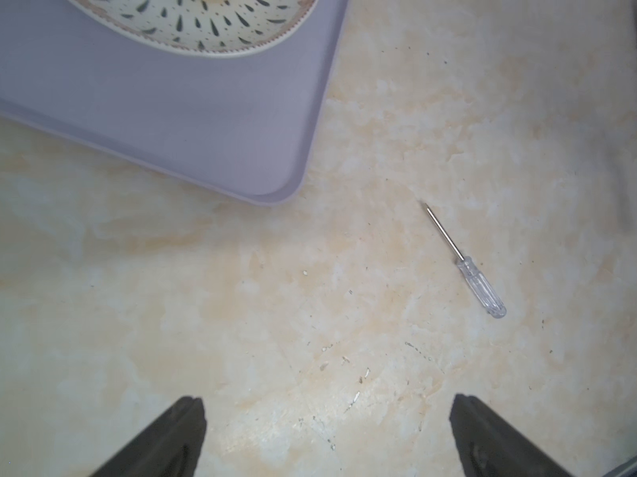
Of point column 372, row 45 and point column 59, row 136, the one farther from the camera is point column 372, row 45.
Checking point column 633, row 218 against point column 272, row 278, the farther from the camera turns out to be point column 633, row 218.
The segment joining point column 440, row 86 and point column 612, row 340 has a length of 39 centimetres.
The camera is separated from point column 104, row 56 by 18 centimetres.
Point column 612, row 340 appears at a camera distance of 35 centimetres.
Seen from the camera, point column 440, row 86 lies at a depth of 29 centimetres.
